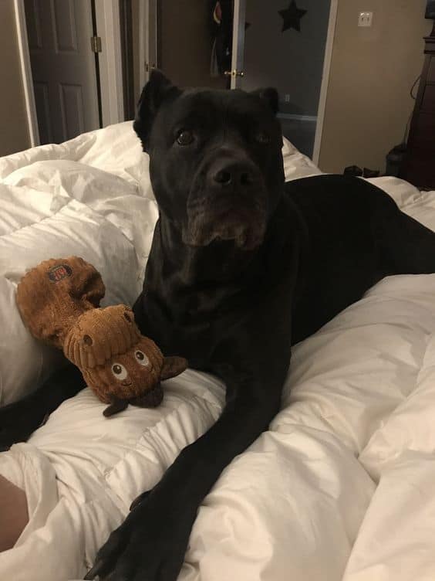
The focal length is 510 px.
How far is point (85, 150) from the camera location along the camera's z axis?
6.68 feet

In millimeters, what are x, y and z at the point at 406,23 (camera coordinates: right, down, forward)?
(1376, -1944, 3693)

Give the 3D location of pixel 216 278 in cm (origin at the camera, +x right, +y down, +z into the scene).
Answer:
(0, -3, 111)

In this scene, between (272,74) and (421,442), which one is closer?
(421,442)

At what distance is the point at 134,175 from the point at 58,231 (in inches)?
28.0

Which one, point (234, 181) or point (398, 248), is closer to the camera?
point (234, 181)

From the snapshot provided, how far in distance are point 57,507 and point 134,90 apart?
3.83m

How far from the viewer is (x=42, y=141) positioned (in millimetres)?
4184

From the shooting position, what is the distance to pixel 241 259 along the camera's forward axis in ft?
3.59

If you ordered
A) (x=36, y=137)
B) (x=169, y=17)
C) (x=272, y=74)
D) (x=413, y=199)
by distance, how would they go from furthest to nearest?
(x=272, y=74) > (x=169, y=17) > (x=36, y=137) > (x=413, y=199)

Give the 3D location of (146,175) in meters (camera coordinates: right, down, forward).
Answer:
(-0.27, -0.43, 1.89)

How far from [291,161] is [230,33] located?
3.09m

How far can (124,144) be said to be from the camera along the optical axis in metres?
2.02

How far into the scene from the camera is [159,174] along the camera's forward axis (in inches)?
43.3

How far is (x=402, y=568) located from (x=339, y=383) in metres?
0.45

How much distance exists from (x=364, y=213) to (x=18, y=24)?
2672mm

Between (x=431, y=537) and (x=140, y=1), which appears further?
(x=140, y=1)

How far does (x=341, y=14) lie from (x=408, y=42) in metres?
0.55

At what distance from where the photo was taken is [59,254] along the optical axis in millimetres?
1153

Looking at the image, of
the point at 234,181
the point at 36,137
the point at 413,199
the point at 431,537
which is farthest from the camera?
the point at 36,137

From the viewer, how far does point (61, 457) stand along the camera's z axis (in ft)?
2.49

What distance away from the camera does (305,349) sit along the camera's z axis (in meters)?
1.19

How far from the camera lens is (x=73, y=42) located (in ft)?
12.3
